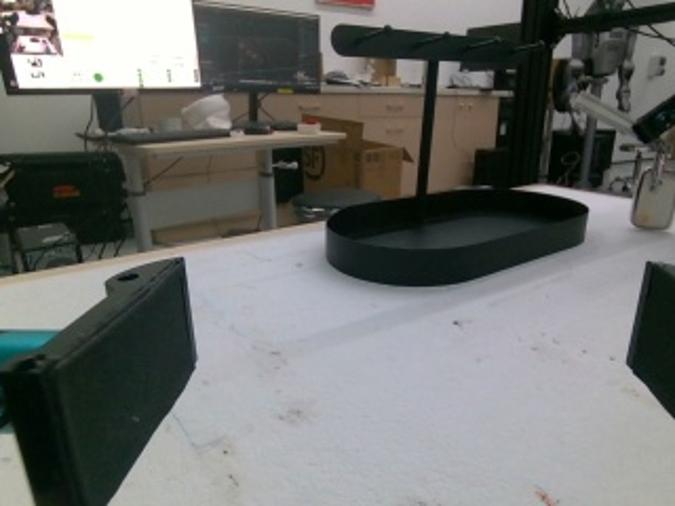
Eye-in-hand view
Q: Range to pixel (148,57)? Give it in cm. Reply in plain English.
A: Pixel (148,57) appears at a camera distance of 146.9 centimeters.
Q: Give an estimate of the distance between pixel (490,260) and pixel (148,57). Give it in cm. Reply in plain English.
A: The distance of pixel (490,260) from pixel (148,57) is about 144.0 centimeters.
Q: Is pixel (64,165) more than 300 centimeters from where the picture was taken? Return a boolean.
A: False
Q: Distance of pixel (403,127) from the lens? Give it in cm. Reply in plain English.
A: The camera sees pixel (403,127) at a depth of 269.8 centimeters.
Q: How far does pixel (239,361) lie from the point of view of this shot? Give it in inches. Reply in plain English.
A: The z-distance from the camera to pixel (239,361) is 10.4 inches.
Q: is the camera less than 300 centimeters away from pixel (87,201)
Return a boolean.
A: True
